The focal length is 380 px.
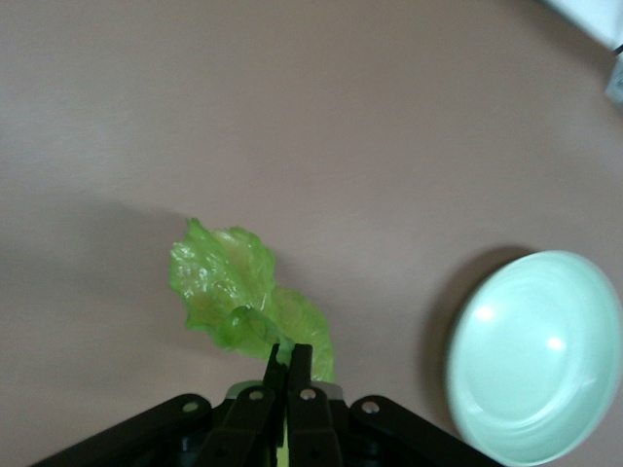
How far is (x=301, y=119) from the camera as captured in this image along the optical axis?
288 millimetres

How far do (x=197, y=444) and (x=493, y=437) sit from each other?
0.33 meters

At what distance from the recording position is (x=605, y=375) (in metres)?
0.37

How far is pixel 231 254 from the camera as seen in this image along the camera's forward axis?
176 mm

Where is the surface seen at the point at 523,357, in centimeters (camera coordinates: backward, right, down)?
(-35.8, 20.0, 11.5)

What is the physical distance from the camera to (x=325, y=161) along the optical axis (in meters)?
0.30

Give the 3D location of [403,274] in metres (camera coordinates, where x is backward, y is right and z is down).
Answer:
(-0.322, 0.076, 0.032)

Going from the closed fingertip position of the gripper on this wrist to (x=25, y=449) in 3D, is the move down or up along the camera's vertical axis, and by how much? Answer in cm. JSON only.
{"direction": "down", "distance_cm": 7.4}

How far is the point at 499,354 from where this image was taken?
0.35 metres

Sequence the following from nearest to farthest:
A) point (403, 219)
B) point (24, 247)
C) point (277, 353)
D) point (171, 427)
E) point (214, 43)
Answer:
point (171, 427)
point (277, 353)
point (24, 247)
point (214, 43)
point (403, 219)

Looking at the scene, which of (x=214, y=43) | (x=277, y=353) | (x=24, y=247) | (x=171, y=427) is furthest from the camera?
(x=214, y=43)

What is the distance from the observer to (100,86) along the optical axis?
247mm

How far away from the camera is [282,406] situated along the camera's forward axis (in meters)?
0.13

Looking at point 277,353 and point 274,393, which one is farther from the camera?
point 277,353

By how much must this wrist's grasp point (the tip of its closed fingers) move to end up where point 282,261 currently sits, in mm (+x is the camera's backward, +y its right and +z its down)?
(-126, -14, -44)

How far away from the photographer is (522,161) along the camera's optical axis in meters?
0.35

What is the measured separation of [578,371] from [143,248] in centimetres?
42.5

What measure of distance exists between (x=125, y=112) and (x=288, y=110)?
0.11 meters

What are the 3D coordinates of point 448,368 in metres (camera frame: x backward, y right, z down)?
(-0.331, 0.118, 0.115)

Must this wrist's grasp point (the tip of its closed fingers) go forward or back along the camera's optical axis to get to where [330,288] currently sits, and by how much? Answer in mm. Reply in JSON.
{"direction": "forward", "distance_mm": 139}

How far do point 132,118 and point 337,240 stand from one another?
171mm

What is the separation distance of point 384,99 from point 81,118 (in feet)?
0.73

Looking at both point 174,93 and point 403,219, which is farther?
point 403,219

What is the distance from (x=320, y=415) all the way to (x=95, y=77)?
255mm

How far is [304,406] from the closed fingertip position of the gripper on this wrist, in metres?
0.06

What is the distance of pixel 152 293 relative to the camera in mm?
263
